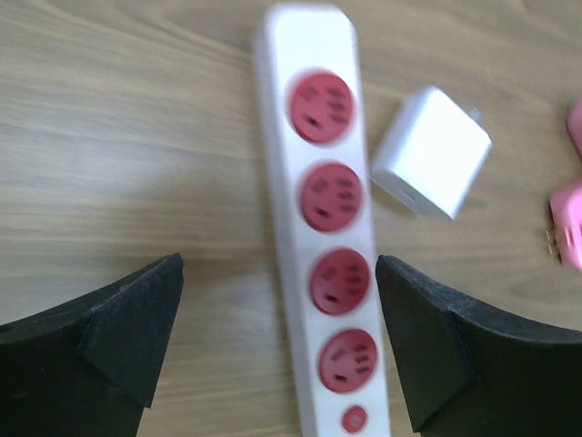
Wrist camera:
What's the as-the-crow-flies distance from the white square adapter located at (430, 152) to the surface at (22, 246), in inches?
I get 8in.
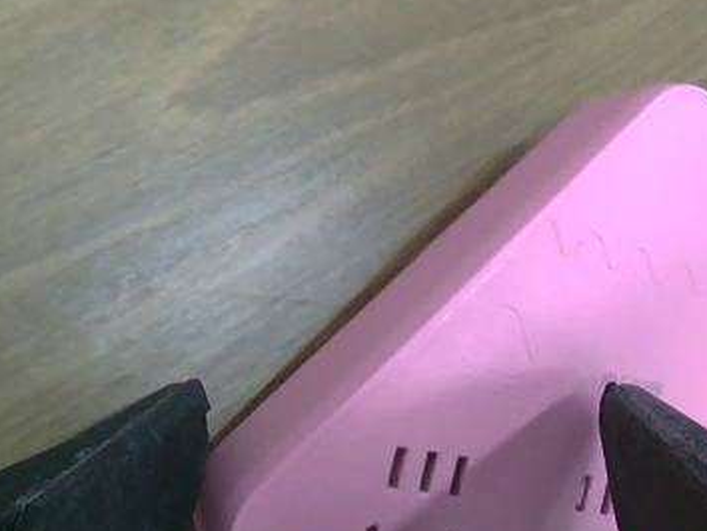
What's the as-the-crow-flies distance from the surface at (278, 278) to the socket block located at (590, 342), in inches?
I get 3in.
